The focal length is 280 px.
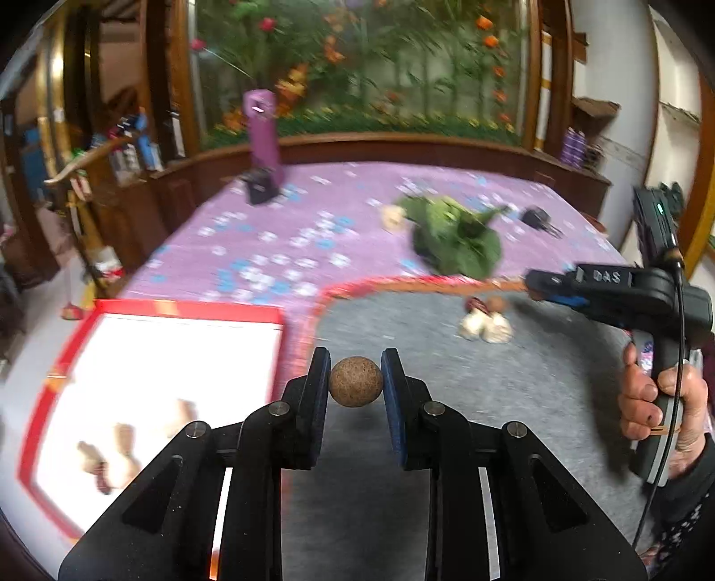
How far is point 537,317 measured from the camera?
0.253 m

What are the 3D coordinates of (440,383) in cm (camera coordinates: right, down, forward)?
(7.0, 7.3, 20.6)

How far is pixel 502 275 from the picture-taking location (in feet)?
0.981

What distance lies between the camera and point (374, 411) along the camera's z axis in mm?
189

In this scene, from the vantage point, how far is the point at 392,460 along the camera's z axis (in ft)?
0.522

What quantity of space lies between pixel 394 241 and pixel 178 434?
0.353 m

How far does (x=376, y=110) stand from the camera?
1.138 meters

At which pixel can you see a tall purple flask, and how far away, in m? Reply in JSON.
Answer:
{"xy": [264, 134], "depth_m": 0.485}

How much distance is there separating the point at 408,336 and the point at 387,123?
126.8cm

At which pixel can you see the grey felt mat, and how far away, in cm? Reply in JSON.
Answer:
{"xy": [527, 385], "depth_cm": 19.6}

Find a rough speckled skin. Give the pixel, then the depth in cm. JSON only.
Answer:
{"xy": [356, 381], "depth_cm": 10.6}

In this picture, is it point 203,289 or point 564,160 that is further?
point 564,160

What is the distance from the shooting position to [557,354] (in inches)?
8.51

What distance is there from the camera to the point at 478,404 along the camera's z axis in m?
0.188

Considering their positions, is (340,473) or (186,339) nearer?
(340,473)

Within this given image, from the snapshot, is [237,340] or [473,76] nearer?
[237,340]

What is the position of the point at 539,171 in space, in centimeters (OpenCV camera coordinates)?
(102.2, -66.4, 115.7)

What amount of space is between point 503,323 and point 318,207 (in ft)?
1.208

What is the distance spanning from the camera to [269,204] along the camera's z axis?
49.8 cm

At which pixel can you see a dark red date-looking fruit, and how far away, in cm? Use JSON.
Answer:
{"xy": [475, 305], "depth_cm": 24.8}

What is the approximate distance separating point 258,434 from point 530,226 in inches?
20.82
